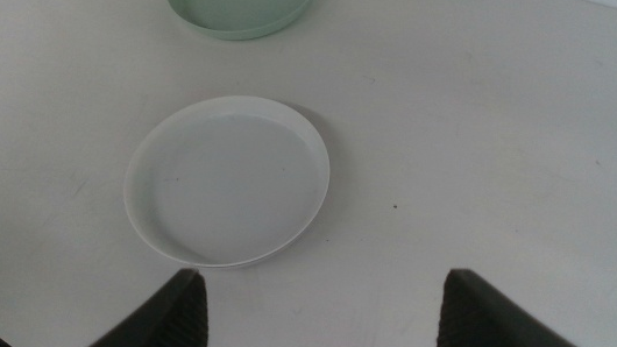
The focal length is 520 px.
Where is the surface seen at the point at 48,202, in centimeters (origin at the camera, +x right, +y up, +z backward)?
(-24.8, -2.7, -49.4)

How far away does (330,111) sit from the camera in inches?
20.90

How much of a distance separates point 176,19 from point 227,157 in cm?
22.8

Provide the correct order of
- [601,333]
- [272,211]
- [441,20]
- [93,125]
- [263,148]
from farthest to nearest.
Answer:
[441,20] → [93,125] → [263,148] → [272,211] → [601,333]

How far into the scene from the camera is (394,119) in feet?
1.703

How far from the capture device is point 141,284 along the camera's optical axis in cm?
43.9

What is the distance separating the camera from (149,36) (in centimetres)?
61.5

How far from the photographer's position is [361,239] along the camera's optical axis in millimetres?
449

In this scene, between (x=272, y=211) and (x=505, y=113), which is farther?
(x=505, y=113)

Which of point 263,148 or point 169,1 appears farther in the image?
point 169,1

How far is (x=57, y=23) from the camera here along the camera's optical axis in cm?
64.2

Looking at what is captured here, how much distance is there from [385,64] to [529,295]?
0.884ft

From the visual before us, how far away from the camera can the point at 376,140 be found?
1.660 feet

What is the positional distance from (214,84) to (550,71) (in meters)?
0.344

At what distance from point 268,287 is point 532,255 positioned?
213 millimetres

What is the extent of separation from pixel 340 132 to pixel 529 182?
17.4 cm

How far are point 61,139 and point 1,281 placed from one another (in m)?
0.156

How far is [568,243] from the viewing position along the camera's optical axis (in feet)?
1.425

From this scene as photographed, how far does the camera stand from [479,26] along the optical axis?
581 millimetres

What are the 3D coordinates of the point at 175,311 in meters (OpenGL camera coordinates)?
(-0.024, -0.025, -0.093)

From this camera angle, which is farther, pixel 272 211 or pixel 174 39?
pixel 174 39

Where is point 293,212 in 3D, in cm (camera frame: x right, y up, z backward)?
(-1.3, -3.4, -46.2)

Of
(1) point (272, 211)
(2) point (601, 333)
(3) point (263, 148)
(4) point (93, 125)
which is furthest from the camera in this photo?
(4) point (93, 125)
